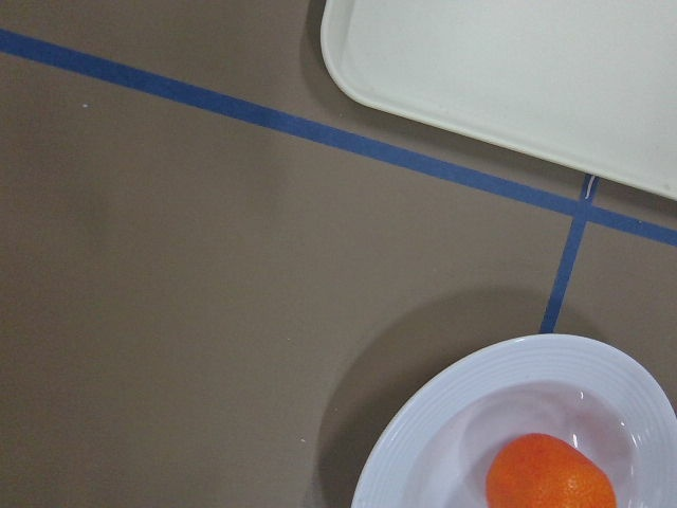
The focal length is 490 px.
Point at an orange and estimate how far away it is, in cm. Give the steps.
Pixel: (540, 471)
Edges: (489, 470), (601, 470)
Apparent size = 601 - 489 = 112 px
Actual size ≈ 6.2 cm
Depth = focal length * actual size / apparent size = 490 * 6.2 / 112 = 27.1 cm
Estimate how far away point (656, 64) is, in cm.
30.1
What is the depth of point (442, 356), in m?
0.299
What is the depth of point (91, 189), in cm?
24.6
